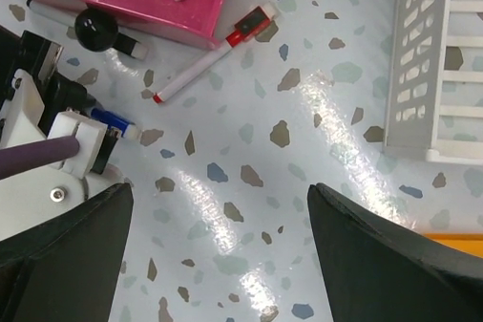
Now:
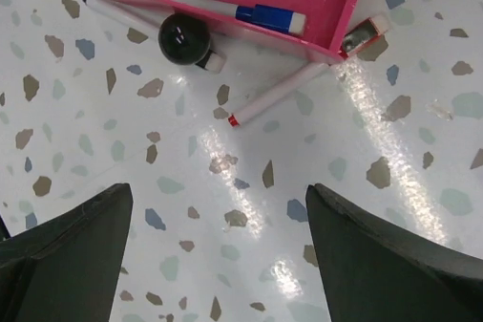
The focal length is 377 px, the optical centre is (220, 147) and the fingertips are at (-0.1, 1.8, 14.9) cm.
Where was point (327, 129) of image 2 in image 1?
[235, 100]
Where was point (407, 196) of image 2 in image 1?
[304, 152]
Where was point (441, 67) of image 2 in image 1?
[320, 43]
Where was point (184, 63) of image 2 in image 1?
[100, 49]
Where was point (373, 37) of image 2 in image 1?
[266, 22]
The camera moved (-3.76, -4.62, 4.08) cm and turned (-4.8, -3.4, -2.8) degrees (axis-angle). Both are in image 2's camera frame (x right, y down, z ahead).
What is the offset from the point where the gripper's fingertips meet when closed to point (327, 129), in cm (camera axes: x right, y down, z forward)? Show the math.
Same point in image 1: (235, 100)
Lens distortion: small
Corrected for the turn = (235, 100) rotated by (4.8, 3.4, 2.8) degrees = (261, 69)
Disparity in x = 261 - 327 = -66 px
Pixels from centre = 261 - 220 = 41 px
Depth = (focal length × move right - pixels from centre × move ahead) / disparity = (377 × (-3.76) - 41 × 4.08) / (-66) = (-1417.52 - 167.28) / (-66) = -1584.8 / (-66) = 24.0 cm
Right of the camera = (x - centre x) × depth / focal length = (327 - 220) × 24.0 / 377 = 6.8 cm
Down from the camera = (y - centre y) × depth / focal length = (129 - 147) × 24.0 / 377 = -1.1 cm
From the fingertips = (right, down, depth) - fingertips = (6.8, -1.1, 24.0) - (-0.1, 1.8, 14.9) = (6.9, -2.9, 9.1) cm
Between the fingers? no
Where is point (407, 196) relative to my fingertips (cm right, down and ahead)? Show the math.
Same point in image 1: (304, 152)
Lens distortion: small
Corrected for the turn = (304, 152) rotated by (4.8, 3.4, 2.8) degrees = (328, 125)
Disparity in x = 328 - 407 = -79 px
Pixels from centre = 328 - 220 = 108 px
Depth = (focal length × move right - pixels from centre × move ahead) / disparity = (377 × (-3.76) - 108 × 4.08) / (-79) = (-1417.52 - 440.64) / (-79) = -1858.16 / (-79) = 23.5 cm
Right of the camera = (x - centre x) × depth / focal length = (407 - 220) × 23.5 / 377 = 11.7 cm
Down from the camera = (y - centre y) × depth / focal length = (196 - 147) × 23.5 / 377 = 3.1 cm
From the fingertips = (right, down, depth) - fingertips = (11.7, 3.1, 23.5) - (-0.1, 1.8, 14.9) = (11.8, 1.3, 8.6) cm
Between the fingers? no
